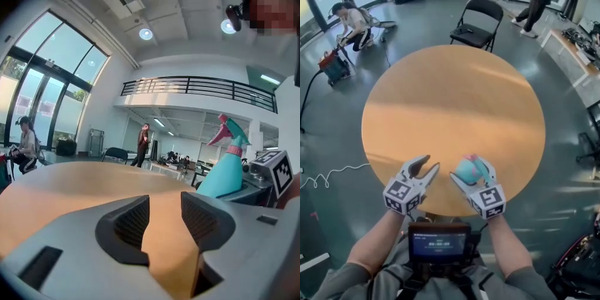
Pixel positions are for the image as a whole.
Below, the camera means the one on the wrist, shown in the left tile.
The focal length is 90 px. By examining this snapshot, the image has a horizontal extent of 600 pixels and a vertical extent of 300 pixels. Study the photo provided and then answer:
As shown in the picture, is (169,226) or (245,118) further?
(245,118)

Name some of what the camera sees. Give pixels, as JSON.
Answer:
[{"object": "bottle", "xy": [226, 170]}]

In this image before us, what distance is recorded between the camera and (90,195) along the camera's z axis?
0.300 meters

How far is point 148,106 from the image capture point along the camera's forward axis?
9.717 ft

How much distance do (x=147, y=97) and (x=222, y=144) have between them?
484.2 centimetres

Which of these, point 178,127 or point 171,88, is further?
point 178,127

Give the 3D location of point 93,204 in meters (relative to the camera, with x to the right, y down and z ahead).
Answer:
(-0.193, 0.178, 0.262)

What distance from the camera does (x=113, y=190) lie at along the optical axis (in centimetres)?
38.3

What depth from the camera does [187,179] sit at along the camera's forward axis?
399.3 centimetres

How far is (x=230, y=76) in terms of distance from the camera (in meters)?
1.783

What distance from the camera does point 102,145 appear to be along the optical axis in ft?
12.123

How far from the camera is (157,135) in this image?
20.583ft

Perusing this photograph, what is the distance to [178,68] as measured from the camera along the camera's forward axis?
2632mm

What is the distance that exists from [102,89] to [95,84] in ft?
1.024

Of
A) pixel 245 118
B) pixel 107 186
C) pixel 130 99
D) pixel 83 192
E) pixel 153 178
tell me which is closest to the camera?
pixel 83 192

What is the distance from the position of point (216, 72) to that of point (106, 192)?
3.945 m

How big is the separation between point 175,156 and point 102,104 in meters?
4.723

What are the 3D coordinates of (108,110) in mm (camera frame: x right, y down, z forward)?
(-1772, -1632, 3621)
